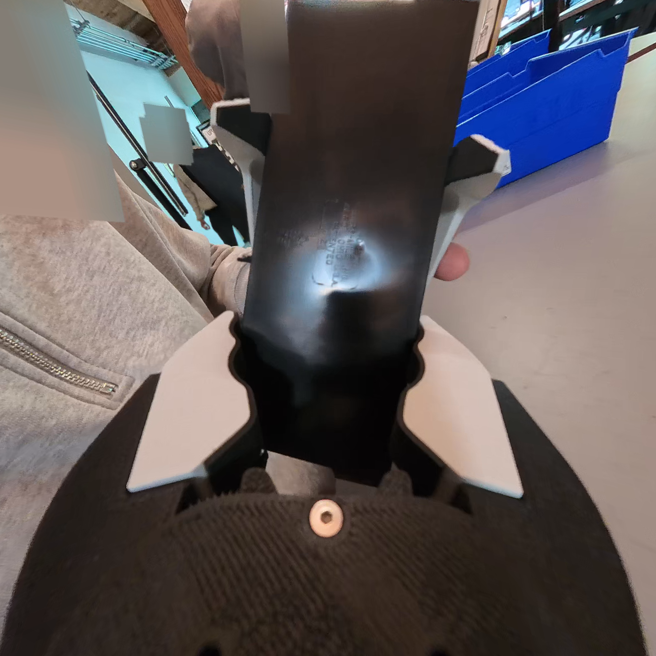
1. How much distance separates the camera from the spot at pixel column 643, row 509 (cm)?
Maybe 11.5 centimeters.
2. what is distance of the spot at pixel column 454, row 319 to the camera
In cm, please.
24.5 centimeters from the camera.
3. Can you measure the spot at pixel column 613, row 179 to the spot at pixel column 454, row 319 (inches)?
Roughly 9.5 inches.
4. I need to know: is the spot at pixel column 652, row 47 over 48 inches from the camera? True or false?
False.
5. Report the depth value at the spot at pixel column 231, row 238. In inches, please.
Around 50.8 inches.
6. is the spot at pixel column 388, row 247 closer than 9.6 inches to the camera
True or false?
True.
